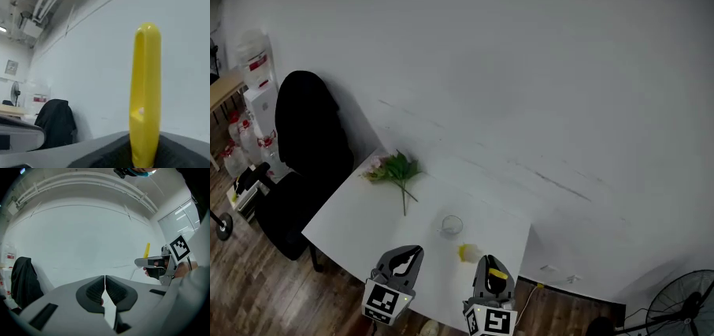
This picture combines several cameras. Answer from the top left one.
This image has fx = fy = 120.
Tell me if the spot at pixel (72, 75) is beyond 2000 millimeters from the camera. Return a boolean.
False
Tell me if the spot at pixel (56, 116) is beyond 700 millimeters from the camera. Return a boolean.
True
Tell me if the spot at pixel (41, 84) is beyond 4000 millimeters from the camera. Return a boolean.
False
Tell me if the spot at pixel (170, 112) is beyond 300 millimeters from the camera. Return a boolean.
True
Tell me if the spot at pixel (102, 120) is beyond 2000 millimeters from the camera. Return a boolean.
False
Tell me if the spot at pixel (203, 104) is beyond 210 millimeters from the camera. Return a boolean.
True
